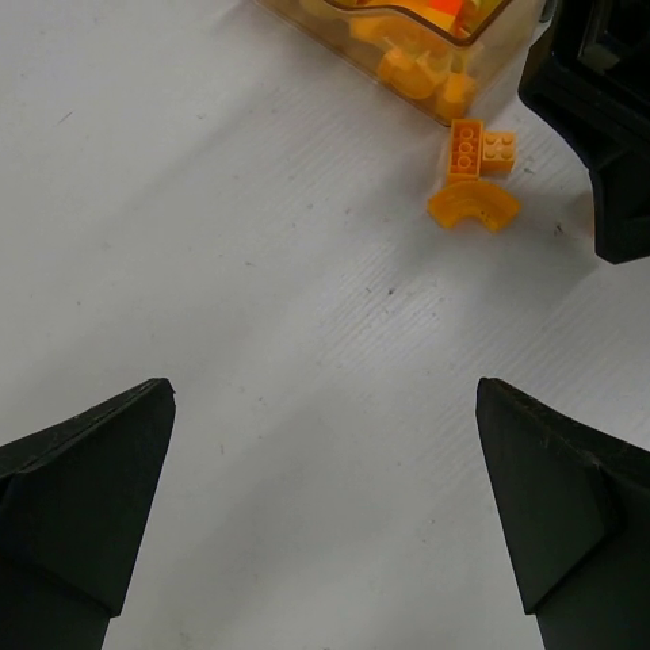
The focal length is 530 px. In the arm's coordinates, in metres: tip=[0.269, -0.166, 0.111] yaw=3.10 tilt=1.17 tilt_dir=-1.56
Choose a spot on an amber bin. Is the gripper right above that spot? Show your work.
Amber bin: pixel (438, 68)
Where the gripper would land: (355, 426)
Gap right in the picture: about 0.043 m
Gap up in the picture: about 0.159 m
Picture right, in the arm's axes = (cos(yaw), sin(yaw)) = (cos(3.10), sin(3.10)) = (-0.999, 0.042)
Picture up, in the arm's axes = (-sin(yaw), cos(yaw)) = (-0.042, -0.999)
Move = gap right * picture right + gap up * picture up = 0.043 * (-0.999, 0.042) + 0.159 * (-0.042, -0.999) = (-0.050, -0.157) m
Goal = tip + move = (0.269, -0.166) + (-0.050, -0.157) = (0.219, -0.323) m
Length of the move = sqrt((-0.050)^2 + (-0.157)^2) = 0.165 m
Lined up (within 0.02 m)? 0.165 >= 0.02, so no
